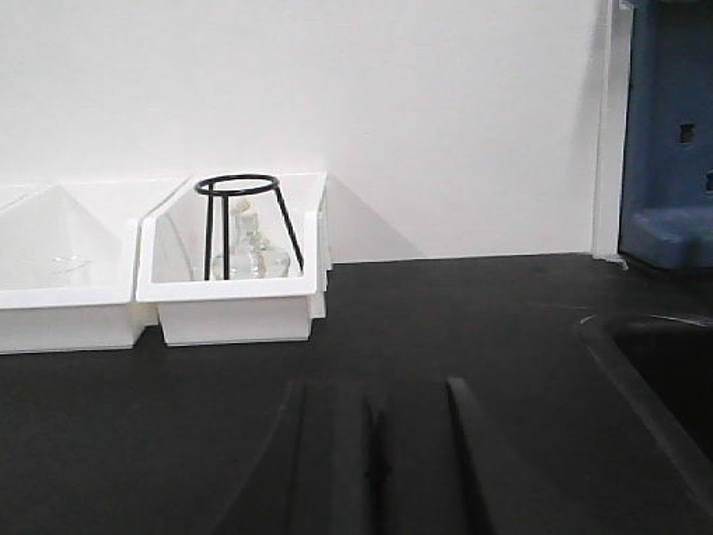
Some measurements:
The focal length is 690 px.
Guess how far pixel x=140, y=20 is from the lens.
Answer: Approximately 74.2 cm
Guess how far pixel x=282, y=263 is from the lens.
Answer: Approximately 72.9 cm
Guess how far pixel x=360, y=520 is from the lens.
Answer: Approximately 8.0 cm
